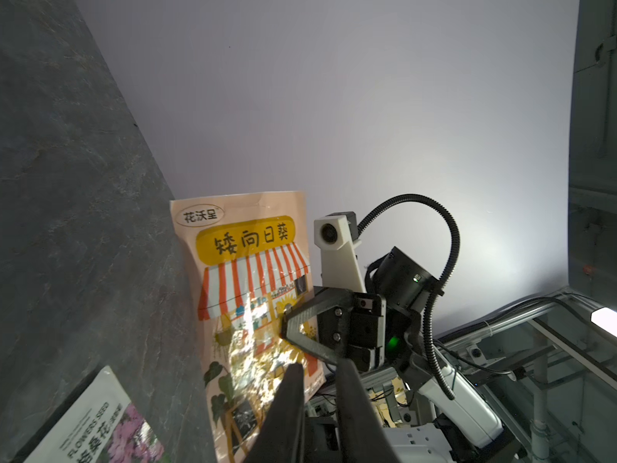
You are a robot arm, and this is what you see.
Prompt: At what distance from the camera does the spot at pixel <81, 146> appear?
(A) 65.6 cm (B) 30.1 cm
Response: B

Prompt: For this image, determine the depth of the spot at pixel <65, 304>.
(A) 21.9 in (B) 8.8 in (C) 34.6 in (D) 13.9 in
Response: B

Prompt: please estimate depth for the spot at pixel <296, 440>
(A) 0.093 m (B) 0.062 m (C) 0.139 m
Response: B

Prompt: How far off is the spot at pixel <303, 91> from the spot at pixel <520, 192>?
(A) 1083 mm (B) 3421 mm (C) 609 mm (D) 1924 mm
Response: C

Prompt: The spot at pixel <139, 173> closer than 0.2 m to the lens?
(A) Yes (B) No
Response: B

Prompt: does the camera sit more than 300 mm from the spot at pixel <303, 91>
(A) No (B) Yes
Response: B

